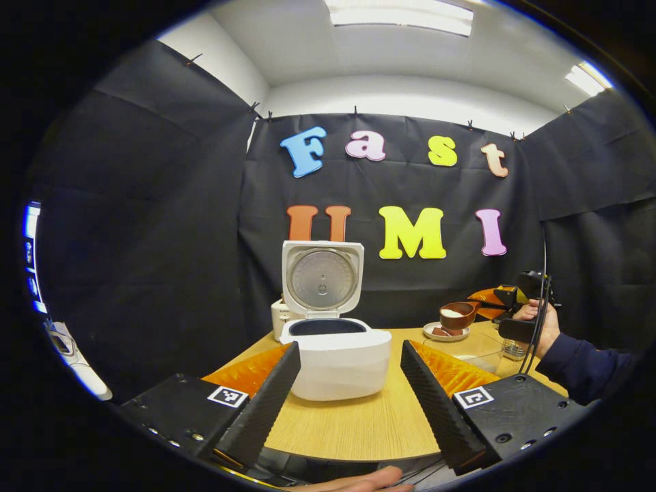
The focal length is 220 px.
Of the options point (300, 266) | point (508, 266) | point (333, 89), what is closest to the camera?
point (300, 266)

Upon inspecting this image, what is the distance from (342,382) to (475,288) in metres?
0.941

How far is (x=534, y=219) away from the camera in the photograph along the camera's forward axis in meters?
0.865

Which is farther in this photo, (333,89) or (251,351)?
(333,89)

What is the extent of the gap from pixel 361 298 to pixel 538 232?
1.176m

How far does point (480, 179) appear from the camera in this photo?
37.97 inches

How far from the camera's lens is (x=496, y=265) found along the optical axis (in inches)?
35.81

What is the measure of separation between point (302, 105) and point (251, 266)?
5.028 feet

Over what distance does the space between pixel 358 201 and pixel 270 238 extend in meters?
0.478

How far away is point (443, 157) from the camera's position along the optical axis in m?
1.016

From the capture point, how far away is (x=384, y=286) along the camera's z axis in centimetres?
98.9

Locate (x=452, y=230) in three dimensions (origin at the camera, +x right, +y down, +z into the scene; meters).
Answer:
(0.631, -0.093, 0.983)

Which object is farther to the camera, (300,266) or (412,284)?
(412,284)

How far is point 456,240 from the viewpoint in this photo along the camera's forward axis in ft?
3.180

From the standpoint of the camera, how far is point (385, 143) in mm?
1063

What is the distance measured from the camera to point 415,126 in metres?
1.042

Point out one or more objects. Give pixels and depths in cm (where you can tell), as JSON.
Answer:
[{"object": "clear container", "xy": [481, 352]}, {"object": "bench", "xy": [361, 423]}, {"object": "wooden spoon", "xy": [458, 316]}, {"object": "rice cooker", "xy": [336, 362], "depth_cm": 33.2}]

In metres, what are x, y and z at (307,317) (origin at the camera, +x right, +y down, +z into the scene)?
(-0.063, 0.232, 0.596)
